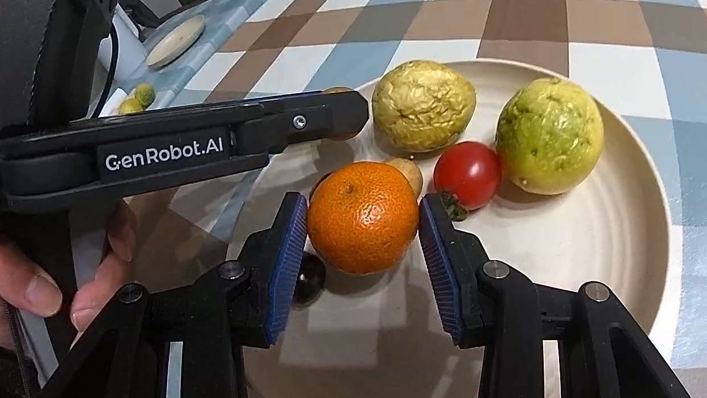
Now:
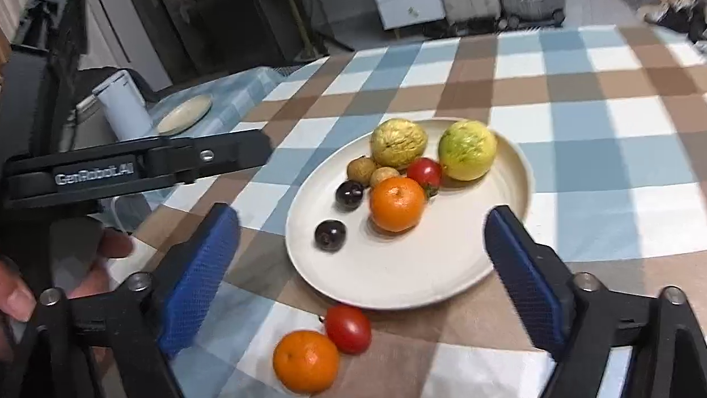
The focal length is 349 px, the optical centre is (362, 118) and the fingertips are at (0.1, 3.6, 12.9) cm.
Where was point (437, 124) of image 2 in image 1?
[490, 69]
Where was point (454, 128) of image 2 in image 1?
[536, 95]
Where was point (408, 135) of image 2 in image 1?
[441, 97]
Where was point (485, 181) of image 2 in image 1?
[574, 193]
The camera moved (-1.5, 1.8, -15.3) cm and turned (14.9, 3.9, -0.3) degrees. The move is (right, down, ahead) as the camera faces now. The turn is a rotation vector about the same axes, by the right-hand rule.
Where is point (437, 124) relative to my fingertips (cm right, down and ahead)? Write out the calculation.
Match in image 1: (490, 69)
Lens distortion: small
Corrected for the turn = (490, 69) rotated by (-14.9, -3.9, 0.3) degrees = (463, 161)
Parallax in y = 161 - 124 = 37 px
Pixels from centre = 161 - 118 = 43 px
Depth = (focal length · move down - pixels from centre · move ahead) / parallax = (349 · 1.8 - 43 · (-15.3)) / 37 = (628.2 - (-657.9)) / 37 = 1286.1 / 37 = 34.8 cm
Right of the camera ≈ 7.7 cm
Down from the camera ≈ 0.6 cm
From the fingertips = (right, down, depth) - fingertips = (7.7, 0.6, 34.8) - (0.1, 3.6, 12.9) = (7.6, -3.0, 21.9) cm
Between the fingers? no
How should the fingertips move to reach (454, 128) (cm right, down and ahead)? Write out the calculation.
Match in image 1: (536, 95)
Lens distortion: noticeable, but triangulation still works here
Corrected for the turn = (536, 95) rotated by (-14.9, -3.9, 0.3) degrees = (510, 187)
Parallax in y = 187 - 128 = 59 px
Pixels from centre = 187 - 118 = 69 px
Depth = (focal length · move down - pixels from centre · move ahead) / parallax = (349 · 1.8 - 69 · (-15.3)) / 59 = (628.2 - (-1055.7)) / 59 = 1683.9 / 59 = 28.5 cm
Right of the camera ≈ 7.8 cm
Down from the camera ≈ 0.8 cm
From the fingertips = (right, down, depth) - fingertips = (7.8, 0.8, 28.5) - (0.1, 3.6, 12.9) = (7.7, -2.8, 15.6) cm
Between the fingers? no
